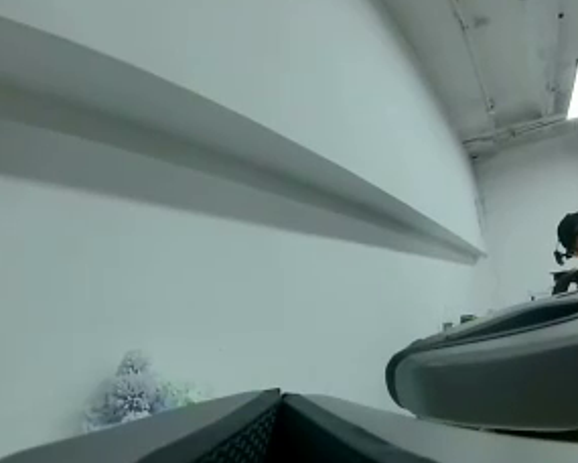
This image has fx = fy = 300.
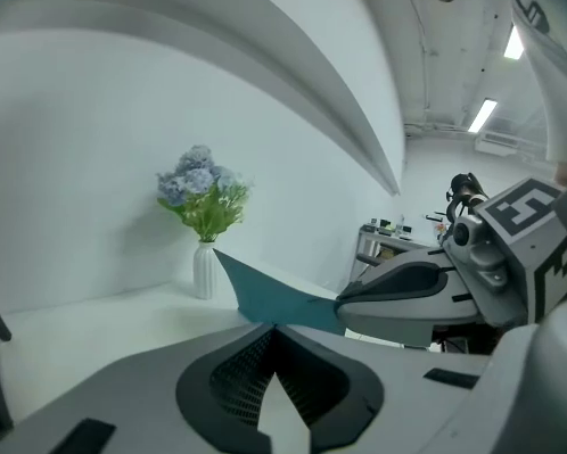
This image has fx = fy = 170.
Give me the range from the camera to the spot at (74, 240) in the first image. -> 411 millimetres
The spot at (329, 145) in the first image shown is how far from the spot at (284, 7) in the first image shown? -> 413 millimetres
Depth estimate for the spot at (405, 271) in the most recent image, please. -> 135 millimetres
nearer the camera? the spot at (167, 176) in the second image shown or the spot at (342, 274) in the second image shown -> the spot at (167, 176) in the second image shown
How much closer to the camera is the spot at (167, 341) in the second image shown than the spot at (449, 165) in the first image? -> 2155 millimetres
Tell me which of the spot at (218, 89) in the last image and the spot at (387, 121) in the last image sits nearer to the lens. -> the spot at (218, 89) in the last image
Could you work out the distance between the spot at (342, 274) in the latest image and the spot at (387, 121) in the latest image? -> 1481 millimetres
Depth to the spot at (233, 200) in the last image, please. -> 329 millimetres
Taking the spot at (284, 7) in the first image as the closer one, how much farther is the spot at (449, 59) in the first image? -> 1722 millimetres
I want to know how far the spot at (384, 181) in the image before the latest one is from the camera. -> 1012 millimetres
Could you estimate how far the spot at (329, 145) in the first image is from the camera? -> 750 millimetres
